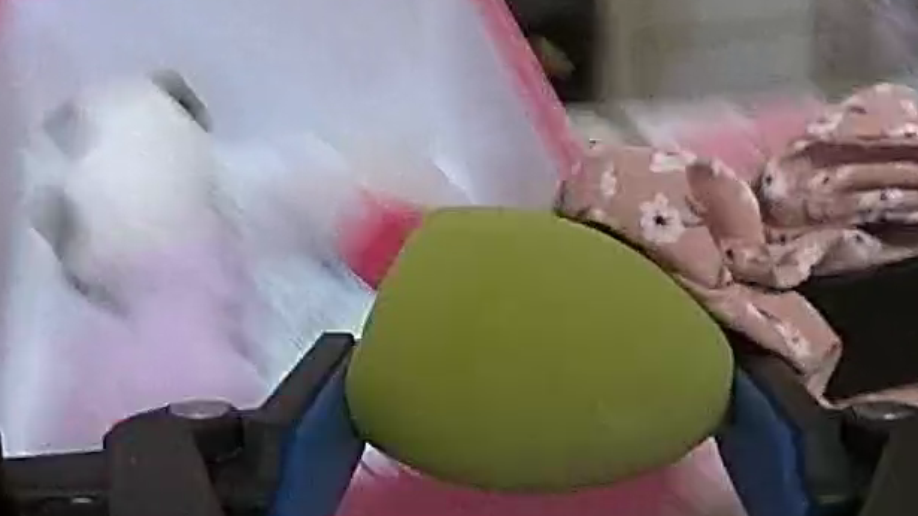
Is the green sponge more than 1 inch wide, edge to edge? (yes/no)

Yes.

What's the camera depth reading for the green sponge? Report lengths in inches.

5.1 inches.

